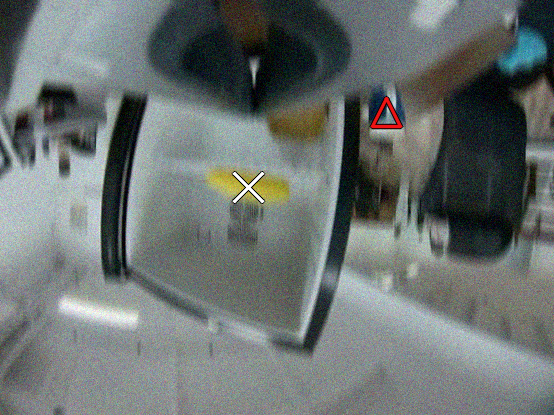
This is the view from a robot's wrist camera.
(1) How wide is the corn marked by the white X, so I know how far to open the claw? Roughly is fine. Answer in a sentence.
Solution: That'd be about 0.05 m.
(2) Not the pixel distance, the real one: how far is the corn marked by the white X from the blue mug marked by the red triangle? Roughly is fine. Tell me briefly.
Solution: Just about 0.30 m.
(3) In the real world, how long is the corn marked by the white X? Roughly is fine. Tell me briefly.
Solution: close to 0.16 m
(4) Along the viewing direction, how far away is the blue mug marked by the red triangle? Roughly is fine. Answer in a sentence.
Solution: The camera is 0.24 m from the blue mug marked by the red triangle.
